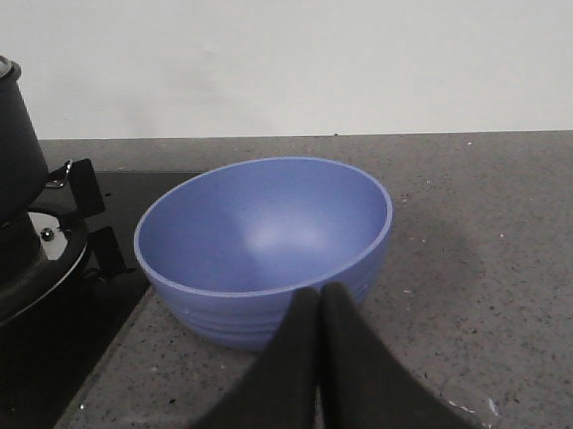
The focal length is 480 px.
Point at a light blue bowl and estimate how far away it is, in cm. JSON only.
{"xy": [250, 231], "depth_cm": 35.3}
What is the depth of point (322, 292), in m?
0.109
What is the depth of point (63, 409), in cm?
26.3
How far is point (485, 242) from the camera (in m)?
0.368
